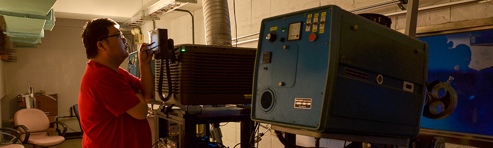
farther from viewpoint the spot at pixel <298, 55> vs the chair backrest at <32, 120> = the chair backrest at <32, 120>
measured depth of the spot at pixel <99, 89> = 1.67 m
distance between the chair backrest at <32, 120> and the spot at pixel <99, 89> = 3.77 m
straight-line distance the spot at pixel <238, 59> to the spot at pixel <373, 45> = 0.75 m
the spot at pixel <373, 45> camera depth = 1.36 m
the spot at pixel <238, 59> camera distance = 1.94 m
